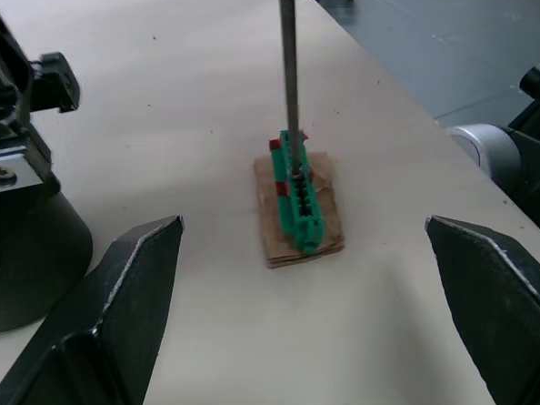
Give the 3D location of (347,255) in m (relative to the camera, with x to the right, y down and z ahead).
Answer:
(0.026, 0.017, 0.118)

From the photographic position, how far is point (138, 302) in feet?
0.23

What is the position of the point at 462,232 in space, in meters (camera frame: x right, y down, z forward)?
(0.045, 0.007, 0.083)

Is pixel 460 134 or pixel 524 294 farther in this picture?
pixel 460 134

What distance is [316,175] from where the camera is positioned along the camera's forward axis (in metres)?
0.14

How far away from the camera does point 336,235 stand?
12.1cm

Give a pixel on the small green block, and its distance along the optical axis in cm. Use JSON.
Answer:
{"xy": [297, 204], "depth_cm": 11.8}

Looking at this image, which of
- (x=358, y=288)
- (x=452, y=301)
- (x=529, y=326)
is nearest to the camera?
(x=529, y=326)

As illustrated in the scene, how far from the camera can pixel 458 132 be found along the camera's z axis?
10.40 inches

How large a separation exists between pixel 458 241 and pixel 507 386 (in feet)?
0.10

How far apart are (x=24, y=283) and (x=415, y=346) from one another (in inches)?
4.40

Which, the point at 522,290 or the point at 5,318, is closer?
the point at 522,290

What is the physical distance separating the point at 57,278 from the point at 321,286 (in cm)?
8.2

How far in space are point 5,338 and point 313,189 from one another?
0.352 feet

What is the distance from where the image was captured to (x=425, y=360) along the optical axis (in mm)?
96

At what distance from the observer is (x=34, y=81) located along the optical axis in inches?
3.62

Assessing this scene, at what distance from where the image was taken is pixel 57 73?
0.09 m

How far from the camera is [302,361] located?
9.9 centimetres
